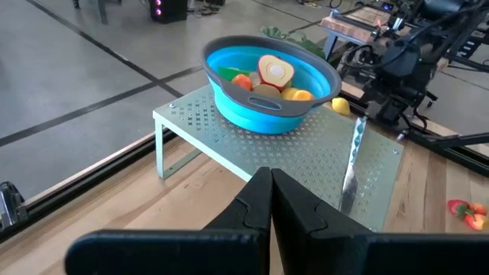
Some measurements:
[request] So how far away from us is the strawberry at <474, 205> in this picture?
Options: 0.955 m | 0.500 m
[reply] 0.500 m
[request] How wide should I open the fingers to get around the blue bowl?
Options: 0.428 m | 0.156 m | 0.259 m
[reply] 0.156 m
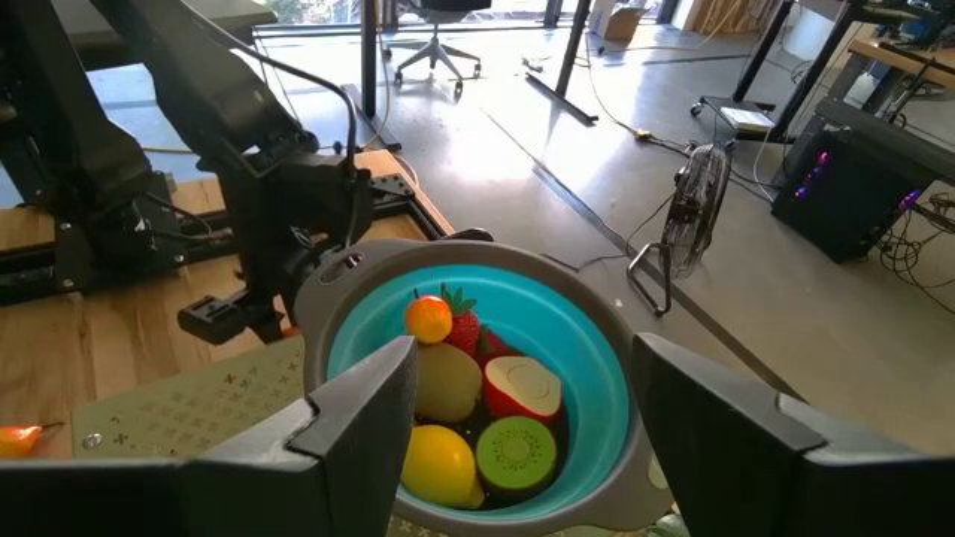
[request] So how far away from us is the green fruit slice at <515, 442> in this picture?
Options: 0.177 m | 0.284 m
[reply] 0.284 m
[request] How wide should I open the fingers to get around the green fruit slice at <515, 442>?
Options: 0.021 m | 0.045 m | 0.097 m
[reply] 0.045 m
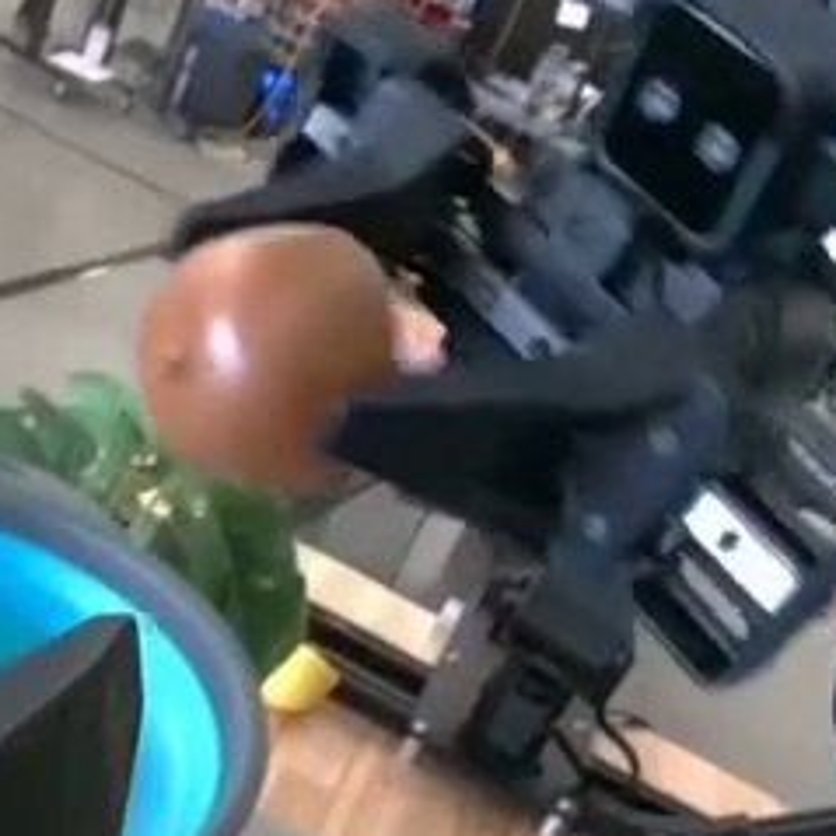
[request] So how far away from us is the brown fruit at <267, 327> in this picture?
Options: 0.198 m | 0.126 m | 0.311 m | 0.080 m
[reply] 0.198 m
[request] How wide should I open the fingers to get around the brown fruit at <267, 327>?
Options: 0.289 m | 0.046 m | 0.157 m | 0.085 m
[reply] 0.046 m
